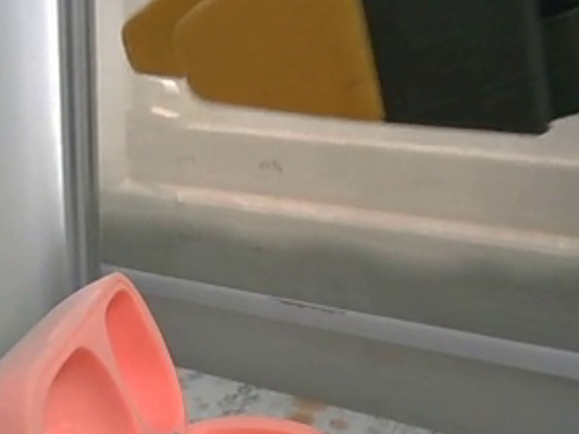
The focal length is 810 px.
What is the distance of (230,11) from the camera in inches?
5.90

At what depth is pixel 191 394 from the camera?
812mm

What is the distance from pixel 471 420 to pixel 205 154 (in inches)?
16.51

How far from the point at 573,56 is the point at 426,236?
0.702m

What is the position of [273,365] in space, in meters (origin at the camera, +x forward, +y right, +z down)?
(0.951, -0.020, 0.177)

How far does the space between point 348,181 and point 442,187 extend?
10.1 centimetres

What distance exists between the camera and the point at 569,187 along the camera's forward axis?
0.793 metres

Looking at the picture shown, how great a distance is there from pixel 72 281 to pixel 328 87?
870mm

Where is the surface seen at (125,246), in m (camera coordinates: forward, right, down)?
(1.006, -0.206, 0.038)

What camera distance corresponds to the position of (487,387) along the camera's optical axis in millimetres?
853

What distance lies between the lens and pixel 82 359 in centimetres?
7.2

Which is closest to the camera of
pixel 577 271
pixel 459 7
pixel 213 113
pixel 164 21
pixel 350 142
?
pixel 459 7

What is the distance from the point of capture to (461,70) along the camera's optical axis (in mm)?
148

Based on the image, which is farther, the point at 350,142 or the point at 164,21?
the point at 350,142

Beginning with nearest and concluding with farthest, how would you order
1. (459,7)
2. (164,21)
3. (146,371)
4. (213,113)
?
(146,371), (459,7), (164,21), (213,113)

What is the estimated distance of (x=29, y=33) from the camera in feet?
2.903

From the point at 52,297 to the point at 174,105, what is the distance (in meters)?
0.278

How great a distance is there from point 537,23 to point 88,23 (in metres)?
0.825

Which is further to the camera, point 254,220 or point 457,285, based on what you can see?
point 254,220

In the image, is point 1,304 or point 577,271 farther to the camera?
point 1,304

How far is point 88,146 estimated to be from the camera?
0.934 metres

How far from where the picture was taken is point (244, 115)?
2.997 feet

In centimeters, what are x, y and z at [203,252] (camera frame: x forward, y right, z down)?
(96.3, -10.3, 4.4)
